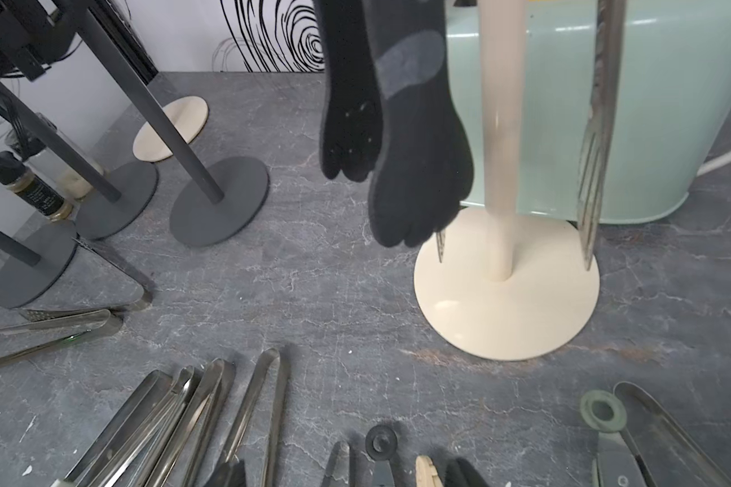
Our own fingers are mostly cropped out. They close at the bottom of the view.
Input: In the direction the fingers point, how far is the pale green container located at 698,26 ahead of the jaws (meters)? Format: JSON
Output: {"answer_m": 0.150}
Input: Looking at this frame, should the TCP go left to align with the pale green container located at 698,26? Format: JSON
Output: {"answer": false}
